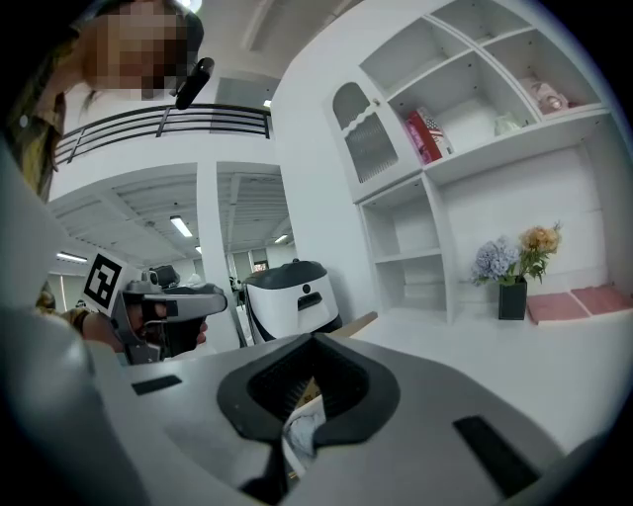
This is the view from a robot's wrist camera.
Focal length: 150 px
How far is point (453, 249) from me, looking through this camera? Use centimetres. Roughly 45.3 cm from the viewpoint.
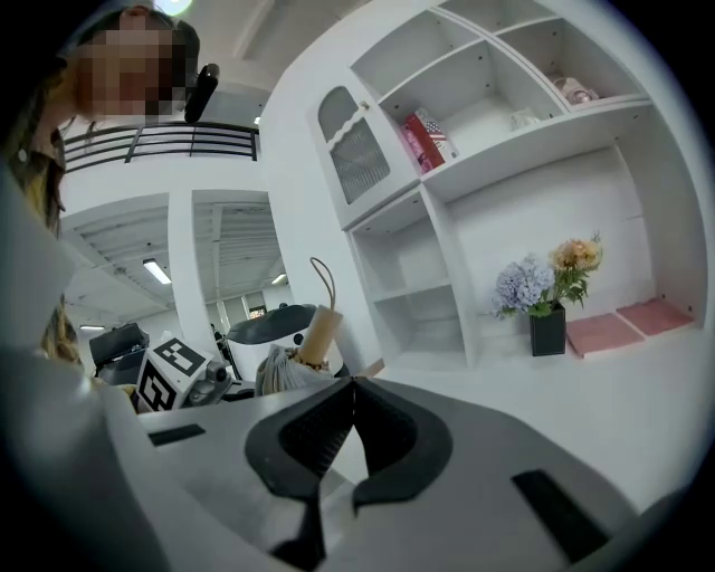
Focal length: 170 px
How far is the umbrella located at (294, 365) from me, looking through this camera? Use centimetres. Roughly 14.8 cm from the viewpoint.
